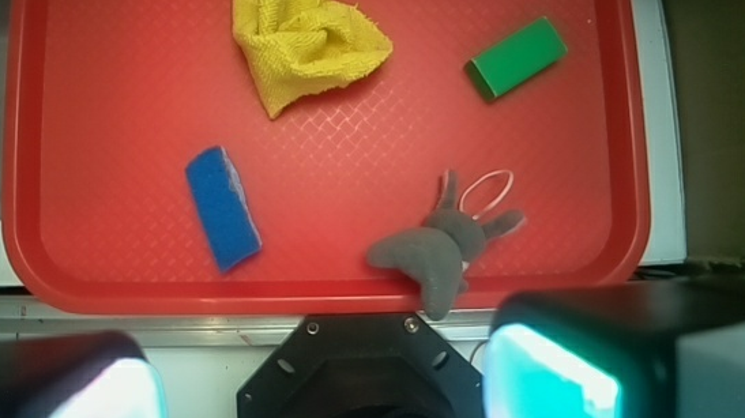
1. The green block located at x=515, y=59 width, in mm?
I'd estimate 30mm.
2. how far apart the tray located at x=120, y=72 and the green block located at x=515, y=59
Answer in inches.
About 10.3in apart.
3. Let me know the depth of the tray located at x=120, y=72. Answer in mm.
Depth: 299mm.
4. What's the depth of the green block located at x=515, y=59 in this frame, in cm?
About 28.6cm from the camera.
